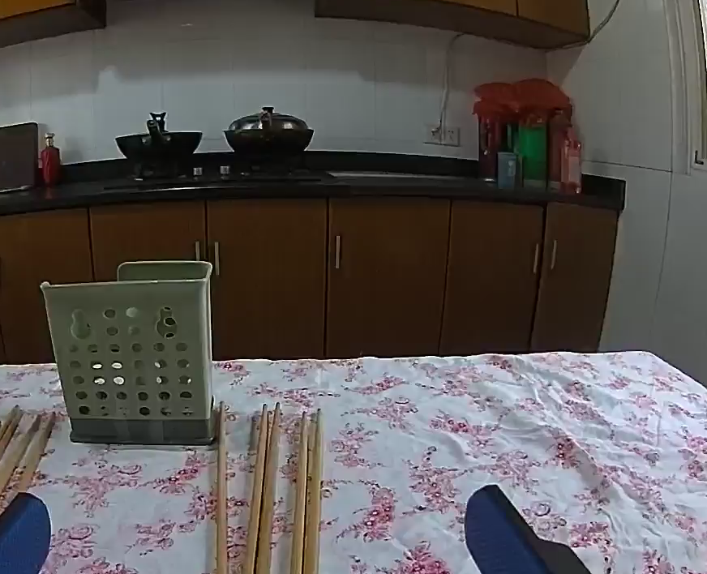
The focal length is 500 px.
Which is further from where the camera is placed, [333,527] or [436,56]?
[436,56]

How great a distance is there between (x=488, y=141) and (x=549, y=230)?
1.843 feet

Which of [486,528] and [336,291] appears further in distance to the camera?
[336,291]

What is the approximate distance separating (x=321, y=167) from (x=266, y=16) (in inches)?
27.94

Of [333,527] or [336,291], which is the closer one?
[333,527]

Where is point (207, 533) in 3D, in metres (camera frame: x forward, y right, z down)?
(0.287, -0.091, 0.160)

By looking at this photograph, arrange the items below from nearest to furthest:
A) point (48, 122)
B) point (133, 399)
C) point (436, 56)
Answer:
point (133, 399) < point (48, 122) < point (436, 56)

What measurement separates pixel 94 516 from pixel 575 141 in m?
1.99

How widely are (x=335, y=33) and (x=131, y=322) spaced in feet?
6.49

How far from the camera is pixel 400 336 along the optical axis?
5.711 ft

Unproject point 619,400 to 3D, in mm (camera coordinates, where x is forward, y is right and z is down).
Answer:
(526, 322, 121)

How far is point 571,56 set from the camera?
199.1 cm

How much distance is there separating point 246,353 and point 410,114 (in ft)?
4.14

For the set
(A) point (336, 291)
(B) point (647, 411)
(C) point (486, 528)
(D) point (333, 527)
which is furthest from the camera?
(A) point (336, 291)

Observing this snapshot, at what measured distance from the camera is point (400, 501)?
338 mm

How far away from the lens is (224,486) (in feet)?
1.09

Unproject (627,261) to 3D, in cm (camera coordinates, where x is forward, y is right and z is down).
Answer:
(178.3, 110.1, -13.2)

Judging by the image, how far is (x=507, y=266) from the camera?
5.766ft

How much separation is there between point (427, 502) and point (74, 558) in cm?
24.8

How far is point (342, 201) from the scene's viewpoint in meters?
1.58

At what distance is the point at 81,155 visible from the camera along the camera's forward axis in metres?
1.86

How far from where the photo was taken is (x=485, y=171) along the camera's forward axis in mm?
2144

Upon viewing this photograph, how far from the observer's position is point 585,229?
1788mm
